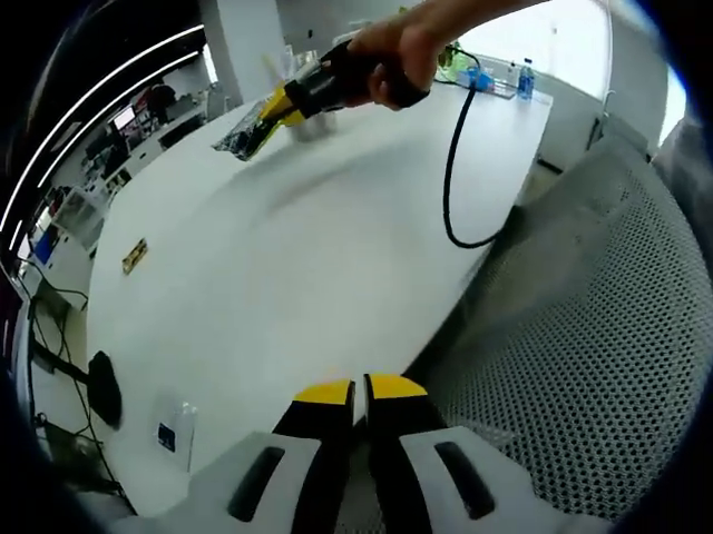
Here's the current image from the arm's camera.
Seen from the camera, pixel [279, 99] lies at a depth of 199 mm.
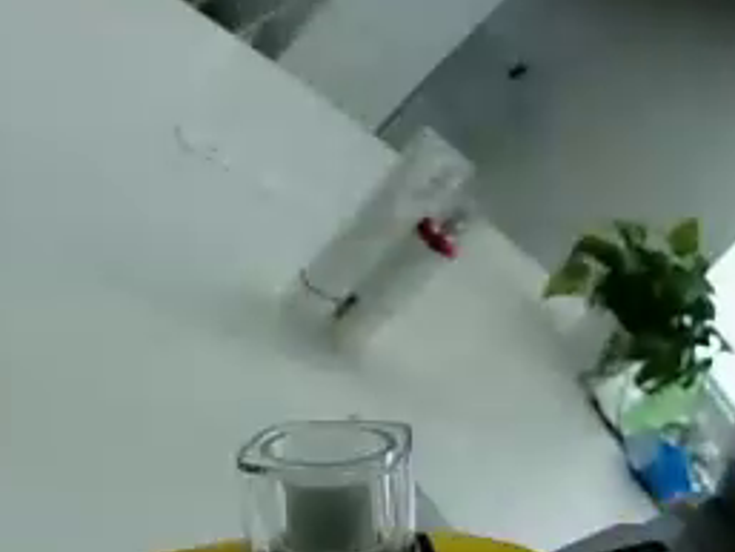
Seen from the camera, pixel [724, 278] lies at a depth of 2276 mm.
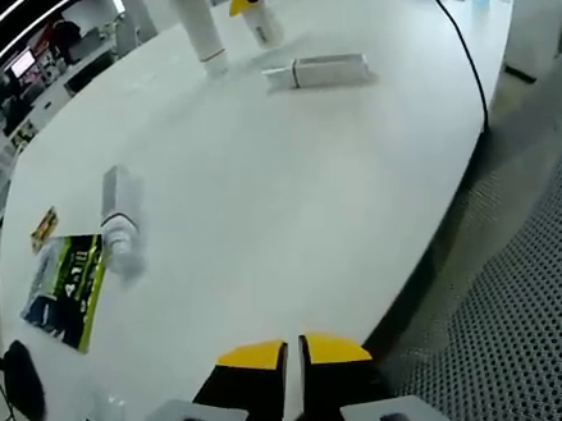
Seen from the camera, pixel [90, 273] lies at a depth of 206 mm.
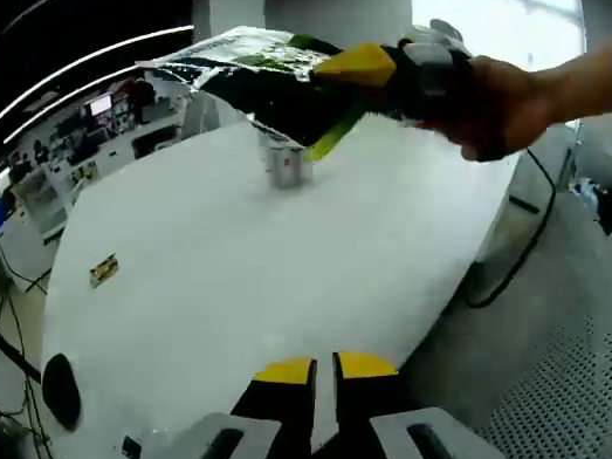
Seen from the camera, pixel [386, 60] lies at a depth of 119 mm.
